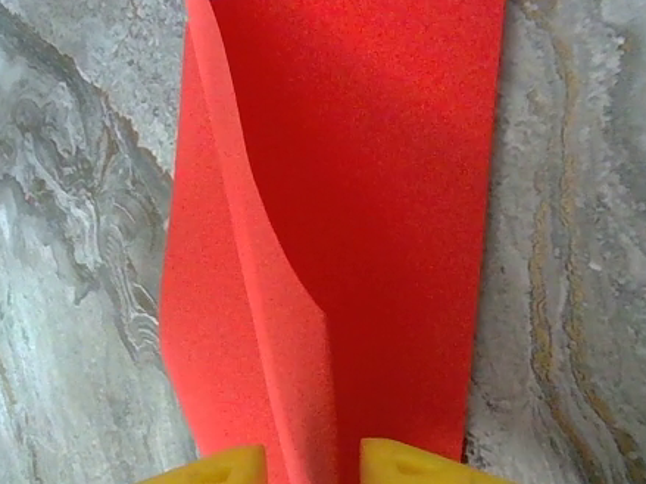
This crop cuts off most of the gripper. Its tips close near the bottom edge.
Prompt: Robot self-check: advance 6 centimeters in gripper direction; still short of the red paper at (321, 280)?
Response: No

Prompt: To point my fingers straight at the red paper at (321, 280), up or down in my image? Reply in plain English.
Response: For pointing at the red paper at (321, 280), the required shift in the wrist image is up.

